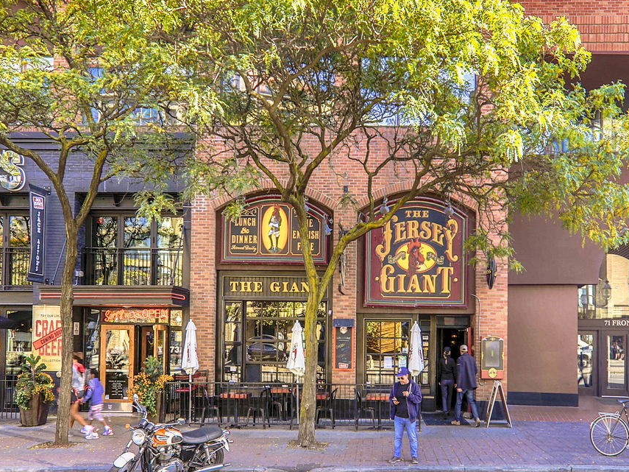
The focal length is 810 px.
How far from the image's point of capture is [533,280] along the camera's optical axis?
22460 mm

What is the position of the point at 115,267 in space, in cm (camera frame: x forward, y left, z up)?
(2045, 506, -81)

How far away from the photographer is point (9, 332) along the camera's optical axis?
20790mm

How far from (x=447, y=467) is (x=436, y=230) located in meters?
7.36

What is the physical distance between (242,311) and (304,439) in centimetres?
530

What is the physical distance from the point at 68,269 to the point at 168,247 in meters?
5.70

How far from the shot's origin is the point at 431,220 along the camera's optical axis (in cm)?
2012

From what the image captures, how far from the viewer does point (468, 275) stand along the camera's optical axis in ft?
66.0

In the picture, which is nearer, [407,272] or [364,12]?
[364,12]

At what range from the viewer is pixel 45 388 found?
17.4 meters

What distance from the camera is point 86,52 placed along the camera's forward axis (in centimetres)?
1426

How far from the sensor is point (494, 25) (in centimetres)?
1346

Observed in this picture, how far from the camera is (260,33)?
42.7 ft

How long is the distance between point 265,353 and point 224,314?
1.38 metres

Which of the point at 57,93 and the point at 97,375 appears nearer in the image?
the point at 57,93

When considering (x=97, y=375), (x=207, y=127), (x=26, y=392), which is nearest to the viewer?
(x=207, y=127)

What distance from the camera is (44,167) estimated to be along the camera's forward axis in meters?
14.3

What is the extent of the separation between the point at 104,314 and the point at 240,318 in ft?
11.7

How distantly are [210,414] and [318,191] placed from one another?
19.3 ft

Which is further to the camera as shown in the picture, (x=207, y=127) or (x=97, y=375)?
(x=97, y=375)

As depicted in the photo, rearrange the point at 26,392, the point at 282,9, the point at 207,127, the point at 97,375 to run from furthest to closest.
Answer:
1. the point at 97,375
2. the point at 26,392
3. the point at 207,127
4. the point at 282,9

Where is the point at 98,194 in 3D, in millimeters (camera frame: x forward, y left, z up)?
(20095, 5434, 1049)

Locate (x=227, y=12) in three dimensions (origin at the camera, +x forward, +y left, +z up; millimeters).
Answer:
(13105, 1423, 3662)
